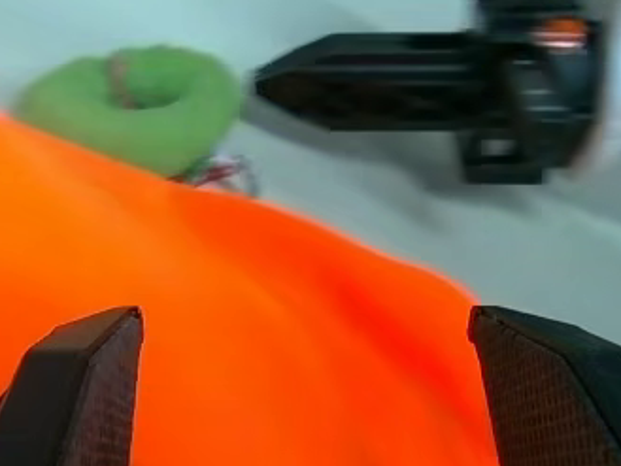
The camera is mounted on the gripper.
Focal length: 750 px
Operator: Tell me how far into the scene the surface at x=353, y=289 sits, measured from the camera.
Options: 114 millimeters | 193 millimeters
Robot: 193 millimeters
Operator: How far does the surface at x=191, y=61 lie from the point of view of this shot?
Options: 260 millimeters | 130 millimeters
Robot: 260 millimeters
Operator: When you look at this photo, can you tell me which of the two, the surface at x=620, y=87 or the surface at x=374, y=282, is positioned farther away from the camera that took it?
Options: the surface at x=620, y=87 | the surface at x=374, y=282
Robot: the surface at x=620, y=87
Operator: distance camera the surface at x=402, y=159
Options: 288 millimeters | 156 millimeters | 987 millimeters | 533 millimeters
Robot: 288 millimeters
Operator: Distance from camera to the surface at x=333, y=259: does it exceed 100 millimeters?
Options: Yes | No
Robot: Yes
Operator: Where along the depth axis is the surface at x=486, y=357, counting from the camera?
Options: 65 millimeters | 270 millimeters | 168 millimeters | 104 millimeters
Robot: 104 millimeters
